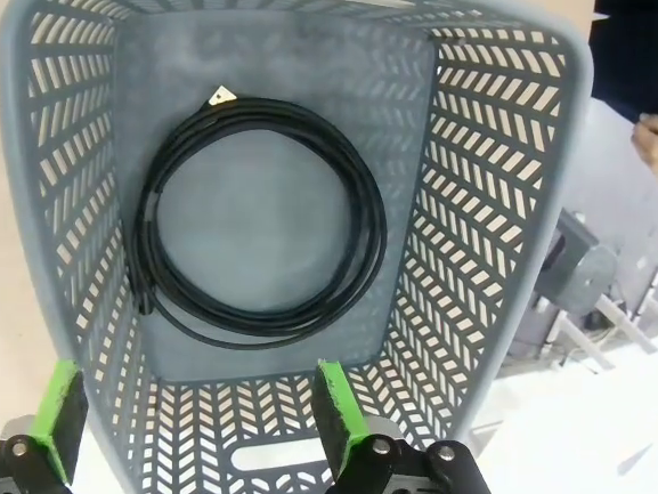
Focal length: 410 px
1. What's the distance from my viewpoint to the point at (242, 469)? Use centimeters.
26.1 cm
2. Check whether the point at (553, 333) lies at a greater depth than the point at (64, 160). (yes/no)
yes
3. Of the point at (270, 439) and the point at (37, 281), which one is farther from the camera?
the point at (270, 439)
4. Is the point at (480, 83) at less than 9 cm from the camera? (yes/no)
no
